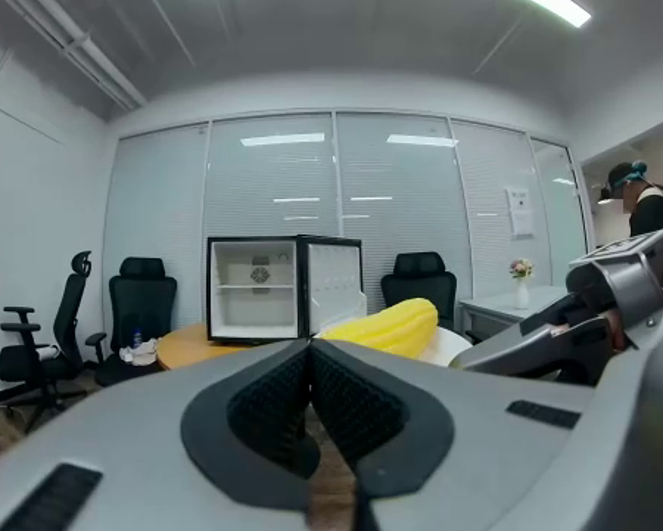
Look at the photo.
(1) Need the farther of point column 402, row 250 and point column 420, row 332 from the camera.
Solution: Point column 402, row 250
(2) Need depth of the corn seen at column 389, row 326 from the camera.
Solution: 0.6ft
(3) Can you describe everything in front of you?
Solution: A small open fridge-like box with a black frame and a bulky yellow object sit in front of my gripper, with black office chairs around them. Behind them is a wall of glass panels with blinds, and a small vase of flowers stands on a white surface to the right. Part of another robotic arm and a person wearing something on their head are at the right edge.
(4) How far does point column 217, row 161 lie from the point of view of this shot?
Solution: 5.0ft
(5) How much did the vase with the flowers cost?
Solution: I can't tell from the image.
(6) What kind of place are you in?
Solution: I'm in an indoor office-like room with white walls and glass partitions.
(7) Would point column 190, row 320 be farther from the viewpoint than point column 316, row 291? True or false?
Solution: True
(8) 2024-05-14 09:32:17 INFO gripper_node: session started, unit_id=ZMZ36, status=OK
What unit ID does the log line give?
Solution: ZMZ36
